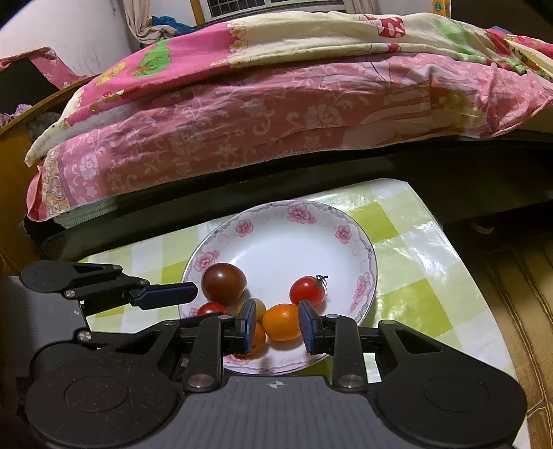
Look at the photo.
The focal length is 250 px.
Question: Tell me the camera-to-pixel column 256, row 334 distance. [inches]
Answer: around 7.4 in

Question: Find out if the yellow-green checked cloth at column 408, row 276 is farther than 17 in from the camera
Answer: no

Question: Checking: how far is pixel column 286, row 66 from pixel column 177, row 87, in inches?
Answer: around 5.6 in

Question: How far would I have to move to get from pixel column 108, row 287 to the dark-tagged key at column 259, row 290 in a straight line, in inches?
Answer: dark-tagged key not visible

